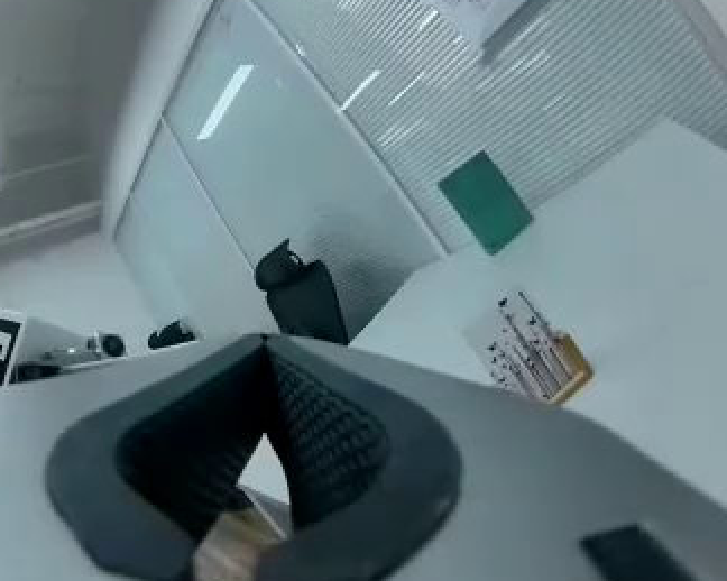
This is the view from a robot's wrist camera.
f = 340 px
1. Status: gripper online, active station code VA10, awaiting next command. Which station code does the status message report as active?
VA10
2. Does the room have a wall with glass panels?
Yes, a wall of glass panels runs along the back of the room.
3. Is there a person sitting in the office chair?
No, nobody's there.
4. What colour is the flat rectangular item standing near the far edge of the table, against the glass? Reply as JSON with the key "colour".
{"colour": "green"}
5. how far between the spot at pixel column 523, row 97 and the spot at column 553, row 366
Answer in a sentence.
A straight line from the spot at pixel column 523, row 97 to the spot at column 553, row 366 would be 36 inches long.
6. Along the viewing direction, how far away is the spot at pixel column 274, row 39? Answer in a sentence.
The spot at pixel column 274, row 39 appears at a camera distance of 48 inches.
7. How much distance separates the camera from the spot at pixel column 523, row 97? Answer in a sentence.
The estimated depth of the spot at pixel column 523, row 97 from the camera is 38 inches.
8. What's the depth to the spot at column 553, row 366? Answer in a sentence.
In camera coordinates, the spot at column 553, row 366 has a depth of 16 inches.
